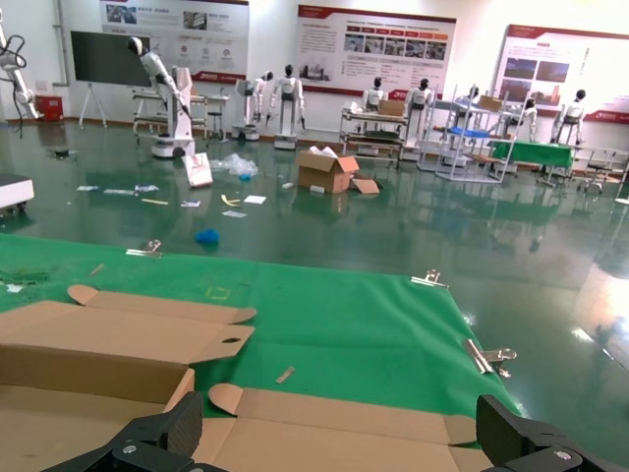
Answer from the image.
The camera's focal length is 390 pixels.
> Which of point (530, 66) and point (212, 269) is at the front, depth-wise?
point (212, 269)
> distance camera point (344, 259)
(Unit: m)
2.83 m
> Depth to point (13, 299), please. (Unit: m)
0.60 m
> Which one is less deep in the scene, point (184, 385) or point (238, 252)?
point (184, 385)
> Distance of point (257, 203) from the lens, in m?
3.83 m
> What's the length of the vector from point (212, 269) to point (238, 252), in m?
1.93 m
